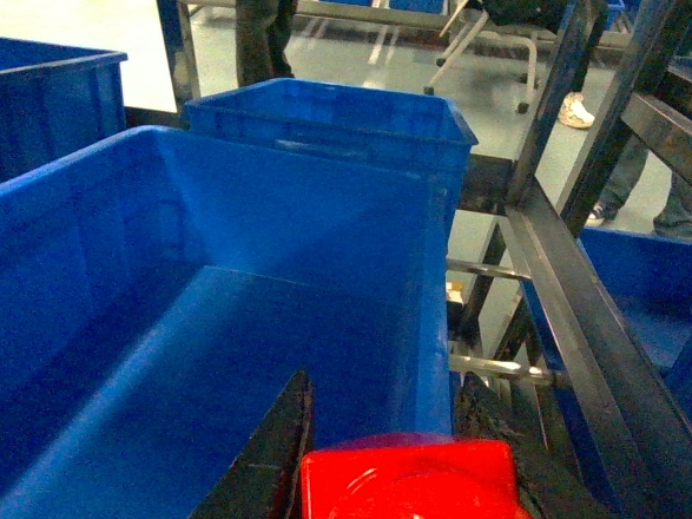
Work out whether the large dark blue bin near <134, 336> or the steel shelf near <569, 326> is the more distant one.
the steel shelf
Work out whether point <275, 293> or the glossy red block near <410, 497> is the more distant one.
point <275, 293>
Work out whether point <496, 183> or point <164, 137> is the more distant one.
point <496, 183>
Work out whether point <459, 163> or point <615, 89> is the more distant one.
point <615, 89>
